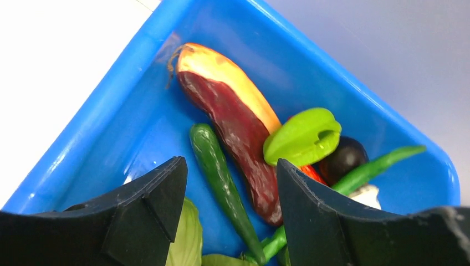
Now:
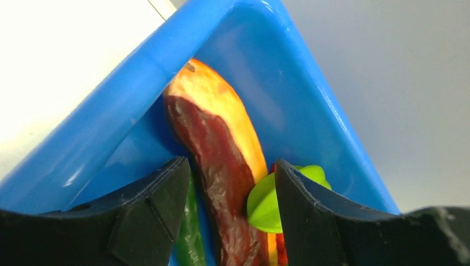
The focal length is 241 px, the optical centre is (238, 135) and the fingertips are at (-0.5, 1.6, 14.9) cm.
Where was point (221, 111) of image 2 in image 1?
[223, 77]
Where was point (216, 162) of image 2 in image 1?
[228, 117]
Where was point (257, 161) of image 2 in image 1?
[267, 115]
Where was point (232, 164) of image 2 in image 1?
[243, 118]
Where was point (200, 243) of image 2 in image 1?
[233, 185]
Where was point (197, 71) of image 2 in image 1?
[196, 51]
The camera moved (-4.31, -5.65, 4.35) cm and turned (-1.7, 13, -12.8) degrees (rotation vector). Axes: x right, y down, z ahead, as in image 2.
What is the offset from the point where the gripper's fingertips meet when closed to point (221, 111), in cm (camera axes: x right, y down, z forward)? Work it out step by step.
Match in image 1: (223, 77)
Lens distortion: small
With the camera's turn undone = (223, 77) rotated by (1.7, -13, 12.8) degrees = (181, 59)
Shift in y = 59 - 111 = -52 px
Pixels from centre = 59 - 135 = -76 px
Depth = (focal length * move down - pixels from centre * move ahead) / shift = (241 * (-5.65) - (-76) * 4.35) / (-52) = (-1361.65 - (-330.6)) / (-52) = -1031.05 / (-52) = 19.8 cm
Right of the camera = (x - centre x) * depth / focal length = (221 - 238) * 19.8 / 241 = -1.4 cm
Down from the camera = (y - centre y) * depth / focal length = (111 - 135) * 19.8 / 241 = -2.0 cm
Offset = (right, down, depth) - fingertips = (-1.4, -2.0, 19.8) - (-0.5, 1.6, 14.9) = (-0.9, -3.6, 4.9) cm
Between the fingers? no
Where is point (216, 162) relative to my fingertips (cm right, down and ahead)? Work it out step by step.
Match in image 1: (228, 117)
Lens distortion: small
With the camera's turn undone = (228, 117) rotated by (1.7, -13, 12.8) degrees = (177, 101)
Shift in y = 101 - 162 = -61 px
Pixels from centre = 101 - 135 = -34 px
Depth = (focal length * move down - pixels from centre * move ahead) / shift = (241 * (-5.65) - (-34) * 4.35) / (-61) = (-1361.65 - (-147.9)) / (-61) = -1213.75 / (-61) = 19.9 cm
Right of the camera = (x - centre x) * depth / focal length = (216 - 238) * 19.9 / 241 = -1.8 cm
Down from the camera = (y - centre y) * depth / focal length = (162 - 135) * 19.9 / 241 = 2.2 cm
Offset = (right, down, depth) - fingertips = (-1.8, 2.2, 19.9) - (-0.5, 1.6, 14.9) = (-1.3, 0.6, 5.0) cm
Between the fingers? no
